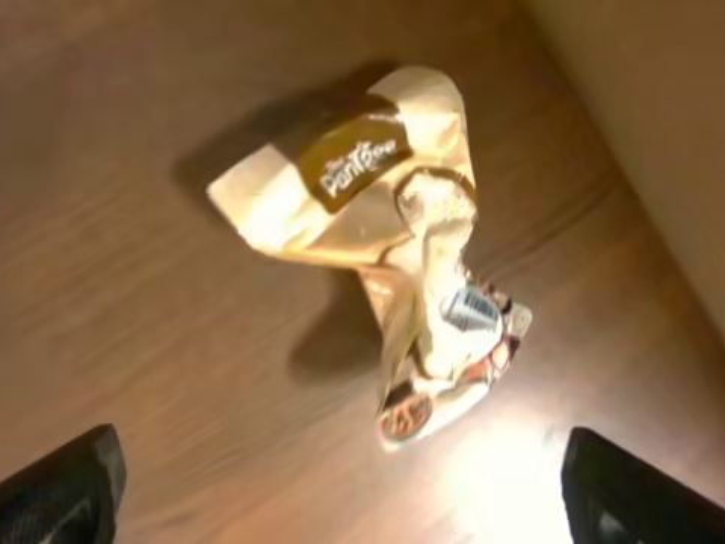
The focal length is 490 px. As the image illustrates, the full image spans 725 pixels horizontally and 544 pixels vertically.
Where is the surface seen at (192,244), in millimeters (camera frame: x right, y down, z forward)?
(-105, -17, 298)

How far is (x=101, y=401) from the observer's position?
0.28 m

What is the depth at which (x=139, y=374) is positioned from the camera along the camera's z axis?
28.9 centimetres

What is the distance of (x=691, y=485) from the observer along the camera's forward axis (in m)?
0.37

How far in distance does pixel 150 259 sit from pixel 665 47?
0.33m

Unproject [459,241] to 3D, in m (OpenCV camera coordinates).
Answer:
(0.059, -0.019, 0.303)

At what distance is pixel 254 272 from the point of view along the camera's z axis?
1.003 ft

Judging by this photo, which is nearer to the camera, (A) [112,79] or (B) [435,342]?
(B) [435,342]

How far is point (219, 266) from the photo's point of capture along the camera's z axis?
0.30m

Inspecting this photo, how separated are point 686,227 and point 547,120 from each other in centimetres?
12.4

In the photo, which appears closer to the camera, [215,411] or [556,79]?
[215,411]

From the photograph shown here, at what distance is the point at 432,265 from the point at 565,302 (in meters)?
0.13

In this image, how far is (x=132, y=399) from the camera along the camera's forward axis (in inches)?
11.33

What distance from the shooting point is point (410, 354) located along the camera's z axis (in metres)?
0.27

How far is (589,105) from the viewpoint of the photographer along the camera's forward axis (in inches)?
14.21

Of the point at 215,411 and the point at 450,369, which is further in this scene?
the point at 215,411

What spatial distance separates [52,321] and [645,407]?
40.5 cm

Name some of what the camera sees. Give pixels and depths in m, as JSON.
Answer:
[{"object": "crumpled tan bag", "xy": [349, 180], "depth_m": 0.286}]
